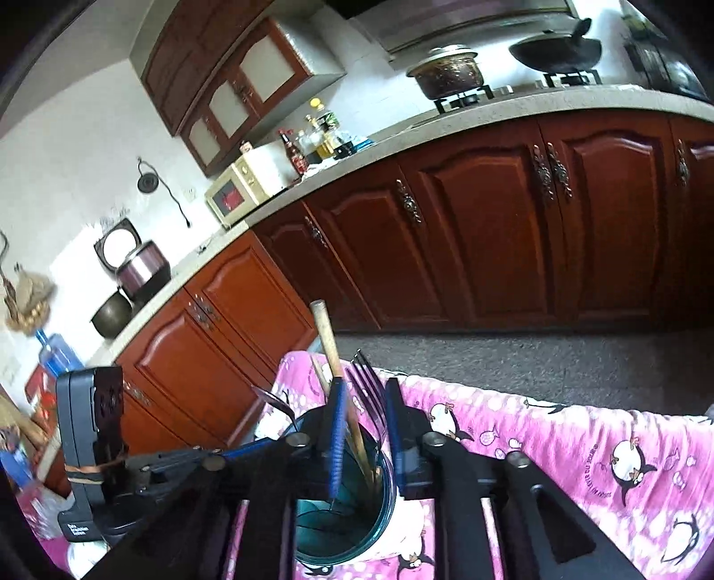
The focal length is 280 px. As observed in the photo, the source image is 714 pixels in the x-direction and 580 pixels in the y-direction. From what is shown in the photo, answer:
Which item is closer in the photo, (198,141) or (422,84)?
(422,84)

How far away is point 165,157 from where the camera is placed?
119.1 cm

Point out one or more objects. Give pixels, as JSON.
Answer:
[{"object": "fork", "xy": [368, 379]}]

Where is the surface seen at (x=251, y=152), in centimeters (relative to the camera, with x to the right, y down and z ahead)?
(-54.5, -82.9, 112.6)

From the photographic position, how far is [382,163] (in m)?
0.691

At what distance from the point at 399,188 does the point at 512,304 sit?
0.523 metres

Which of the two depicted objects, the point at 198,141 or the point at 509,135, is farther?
the point at 198,141

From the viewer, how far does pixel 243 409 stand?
113.2 cm

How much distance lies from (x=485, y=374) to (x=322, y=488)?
960mm

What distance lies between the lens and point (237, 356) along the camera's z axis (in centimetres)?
111.7

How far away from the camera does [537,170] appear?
49.3 centimetres

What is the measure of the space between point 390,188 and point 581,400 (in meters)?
0.882

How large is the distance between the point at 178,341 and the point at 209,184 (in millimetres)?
1147

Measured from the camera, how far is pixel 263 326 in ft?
4.024

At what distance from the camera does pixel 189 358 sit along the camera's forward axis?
95.0 cm

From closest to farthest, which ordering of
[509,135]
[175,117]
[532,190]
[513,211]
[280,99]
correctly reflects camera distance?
[509,135] < [532,190] < [513,211] < [280,99] < [175,117]

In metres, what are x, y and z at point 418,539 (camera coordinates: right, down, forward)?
(0.058, 0.220, 0.202)

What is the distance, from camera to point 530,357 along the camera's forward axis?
83.5 cm
